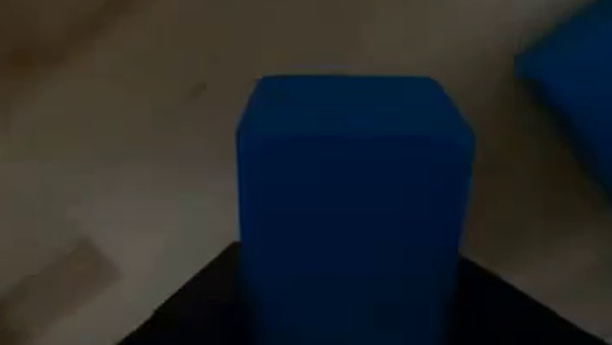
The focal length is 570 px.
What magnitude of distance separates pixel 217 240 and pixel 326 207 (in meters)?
0.048

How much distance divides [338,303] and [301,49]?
0.046 meters

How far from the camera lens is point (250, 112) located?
0.257ft

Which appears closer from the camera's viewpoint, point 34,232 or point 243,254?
point 243,254

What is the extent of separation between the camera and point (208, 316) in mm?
73

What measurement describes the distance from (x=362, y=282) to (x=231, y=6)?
0.174 ft

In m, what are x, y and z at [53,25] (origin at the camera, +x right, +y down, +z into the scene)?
(-0.046, -0.027, 0.103)

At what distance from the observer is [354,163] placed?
71 millimetres

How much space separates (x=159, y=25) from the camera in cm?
10.1

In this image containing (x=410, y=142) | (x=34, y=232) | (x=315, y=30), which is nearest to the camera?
(x=410, y=142)

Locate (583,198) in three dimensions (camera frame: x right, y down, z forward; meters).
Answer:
(0.051, 0.005, 0.104)

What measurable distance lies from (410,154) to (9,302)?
102mm

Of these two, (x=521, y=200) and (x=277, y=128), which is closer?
(x=277, y=128)

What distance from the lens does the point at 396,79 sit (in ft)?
0.310

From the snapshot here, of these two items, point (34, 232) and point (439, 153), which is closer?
point (439, 153)

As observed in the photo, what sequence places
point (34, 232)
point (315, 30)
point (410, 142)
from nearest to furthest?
1. point (410, 142)
2. point (315, 30)
3. point (34, 232)

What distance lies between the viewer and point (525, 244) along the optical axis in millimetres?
109

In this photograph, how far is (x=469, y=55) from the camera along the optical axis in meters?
0.097

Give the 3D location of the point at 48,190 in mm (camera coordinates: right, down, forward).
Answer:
(-53, 4, 115)

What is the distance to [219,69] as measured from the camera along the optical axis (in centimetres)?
10.3

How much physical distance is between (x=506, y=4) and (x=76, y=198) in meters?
0.089

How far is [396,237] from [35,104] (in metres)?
0.076

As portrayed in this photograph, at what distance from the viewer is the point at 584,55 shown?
0.084 meters
